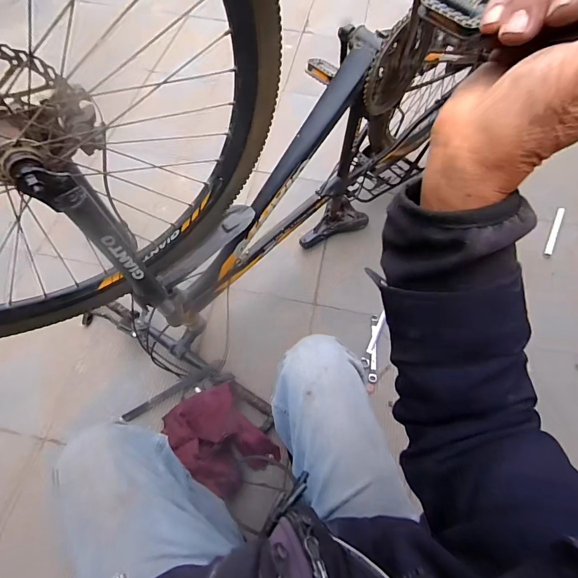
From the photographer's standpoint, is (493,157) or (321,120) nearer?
(493,157)

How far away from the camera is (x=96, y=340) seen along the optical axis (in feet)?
3.284

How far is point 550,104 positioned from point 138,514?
0.577 metres

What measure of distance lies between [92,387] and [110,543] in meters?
0.578

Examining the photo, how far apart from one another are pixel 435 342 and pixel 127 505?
1.455 ft

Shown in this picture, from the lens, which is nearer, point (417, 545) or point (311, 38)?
point (417, 545)

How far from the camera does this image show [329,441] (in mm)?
476

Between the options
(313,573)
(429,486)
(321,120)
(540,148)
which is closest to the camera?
(540,148)

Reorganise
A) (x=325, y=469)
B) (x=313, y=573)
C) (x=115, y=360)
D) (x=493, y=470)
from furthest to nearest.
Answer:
(x=115, y=360), (x=325, y=469), (x=493, y=470), (x=313, y=573)

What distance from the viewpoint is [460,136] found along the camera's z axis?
0.204 metres

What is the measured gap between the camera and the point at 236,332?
108.4 centimetres

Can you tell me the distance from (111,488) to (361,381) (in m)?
0.354

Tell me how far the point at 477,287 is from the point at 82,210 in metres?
0.380

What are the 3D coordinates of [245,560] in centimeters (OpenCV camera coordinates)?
(-2.9, 17.9, 24.3)

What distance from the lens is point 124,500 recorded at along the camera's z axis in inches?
18.65

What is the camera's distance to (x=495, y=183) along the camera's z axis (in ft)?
0.669

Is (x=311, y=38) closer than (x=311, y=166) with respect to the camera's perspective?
No

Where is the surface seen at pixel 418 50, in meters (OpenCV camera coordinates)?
(0.237, -0.439, 0.678)

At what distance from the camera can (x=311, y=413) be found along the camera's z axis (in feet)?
1.593

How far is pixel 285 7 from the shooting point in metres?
2.110

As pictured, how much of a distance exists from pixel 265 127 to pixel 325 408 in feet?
1.321

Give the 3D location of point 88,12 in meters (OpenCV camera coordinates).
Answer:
(-0.942, -1.296, 1.731)

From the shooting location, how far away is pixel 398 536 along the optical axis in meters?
0.245
